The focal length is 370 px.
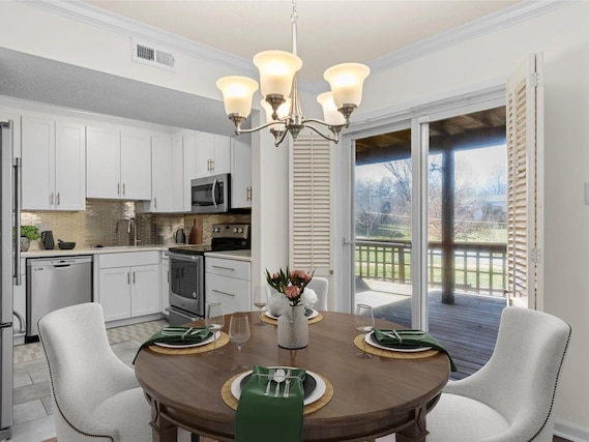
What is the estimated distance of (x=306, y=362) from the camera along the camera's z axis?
1.37 metres

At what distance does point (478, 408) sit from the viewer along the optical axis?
156 centimetres

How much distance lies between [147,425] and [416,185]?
8.21ft

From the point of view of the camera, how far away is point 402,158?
10.6 feet

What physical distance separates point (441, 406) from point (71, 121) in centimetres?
471

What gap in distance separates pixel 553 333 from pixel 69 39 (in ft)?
9.45

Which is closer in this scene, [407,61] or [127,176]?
[407,61]

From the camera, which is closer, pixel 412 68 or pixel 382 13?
pixel 382 13

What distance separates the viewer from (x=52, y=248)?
14.3ft

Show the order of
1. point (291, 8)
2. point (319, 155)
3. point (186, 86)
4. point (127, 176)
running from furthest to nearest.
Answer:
point (127, 176), point (319, 155), point (186, 86), point (291, 8)

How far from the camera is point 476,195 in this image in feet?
9.50

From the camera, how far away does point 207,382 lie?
1.19 meters

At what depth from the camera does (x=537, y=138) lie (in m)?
2.06

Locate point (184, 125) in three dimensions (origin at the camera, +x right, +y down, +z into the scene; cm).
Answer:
(-108, -94, 364)

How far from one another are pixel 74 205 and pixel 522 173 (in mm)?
4507

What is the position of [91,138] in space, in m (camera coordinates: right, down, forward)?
(-2.49, -1.02, 4.51)

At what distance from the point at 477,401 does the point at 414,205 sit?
5.55 ft

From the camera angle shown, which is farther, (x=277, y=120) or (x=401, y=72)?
(x=401, y=72)

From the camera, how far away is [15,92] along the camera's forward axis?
2645mm

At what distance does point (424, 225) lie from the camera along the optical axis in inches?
119

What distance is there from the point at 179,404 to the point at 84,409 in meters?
0.63

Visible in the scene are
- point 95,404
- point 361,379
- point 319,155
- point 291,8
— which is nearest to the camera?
point 361,379

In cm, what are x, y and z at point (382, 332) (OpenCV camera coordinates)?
(38, 48, 163)
